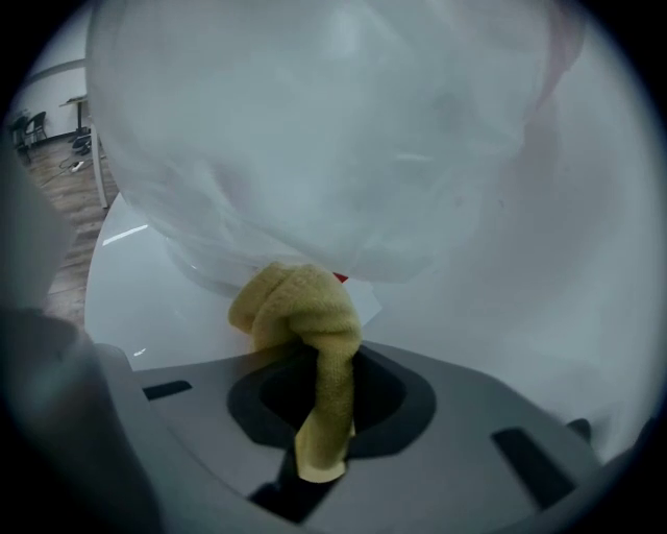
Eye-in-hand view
The camera is separated from the spot at <325, 377> by 8.5 cm.
The cloth seen at <304, 312> is at a depth of 8.8 cm.
Looking through the camera, the spot at <349, 386> is about 8.7 cm away.
The estimated depth of the spot at <321, 382> from the camera is 8.5 cm.
The distance separating the spot at <334, 369> and the cloth seen at <304, 312> is roughly 4.0 cm.
